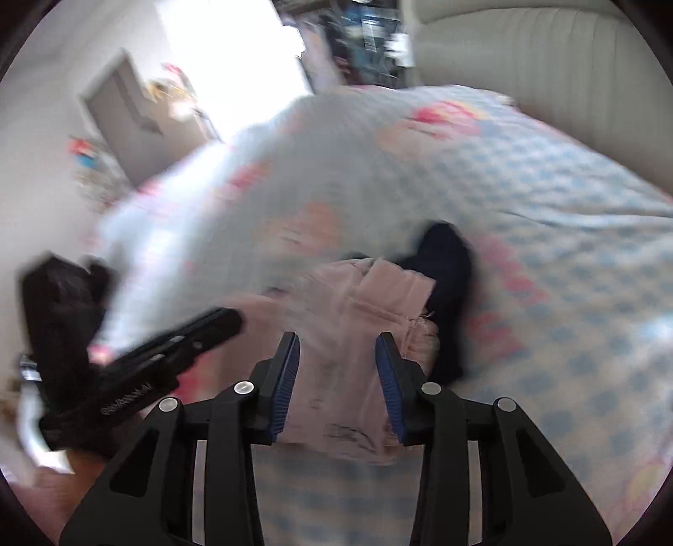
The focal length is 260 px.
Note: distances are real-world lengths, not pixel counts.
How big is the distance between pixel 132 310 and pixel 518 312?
69.1 centimetres

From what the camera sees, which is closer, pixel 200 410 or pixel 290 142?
pixel 200 410

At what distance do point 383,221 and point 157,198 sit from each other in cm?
104.5

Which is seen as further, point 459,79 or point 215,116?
point 215,116

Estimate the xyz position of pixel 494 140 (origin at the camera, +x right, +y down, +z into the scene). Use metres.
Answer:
(0.257, -0.217, 0.315)

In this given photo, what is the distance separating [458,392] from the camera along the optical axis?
150 mm

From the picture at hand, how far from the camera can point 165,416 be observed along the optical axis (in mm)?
60

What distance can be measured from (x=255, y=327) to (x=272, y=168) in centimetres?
61.7

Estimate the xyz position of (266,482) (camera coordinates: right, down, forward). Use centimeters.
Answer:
(-6.0, 18.4, 17.2)

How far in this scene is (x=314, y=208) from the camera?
45.6cm

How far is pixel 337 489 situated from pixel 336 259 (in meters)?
0.274

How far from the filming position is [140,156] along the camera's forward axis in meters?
2.131

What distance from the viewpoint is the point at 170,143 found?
5.782 feet

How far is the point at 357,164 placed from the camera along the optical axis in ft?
1.544

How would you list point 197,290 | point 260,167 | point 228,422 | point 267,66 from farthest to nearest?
point 267,66 → point 260,167 → point 197,290 → point 228,422

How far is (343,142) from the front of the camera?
0.563 m

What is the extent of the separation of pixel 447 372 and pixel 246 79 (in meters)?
2.058

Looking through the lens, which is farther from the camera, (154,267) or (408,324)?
(154,267)

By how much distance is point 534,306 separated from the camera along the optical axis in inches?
6.14

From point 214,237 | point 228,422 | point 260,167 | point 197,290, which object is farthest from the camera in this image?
point 260,167

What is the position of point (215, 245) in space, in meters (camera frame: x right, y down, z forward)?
(-0.254, -0.066, 0.512)

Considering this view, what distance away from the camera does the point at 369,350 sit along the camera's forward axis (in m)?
0.142

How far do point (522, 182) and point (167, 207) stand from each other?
103.8cm
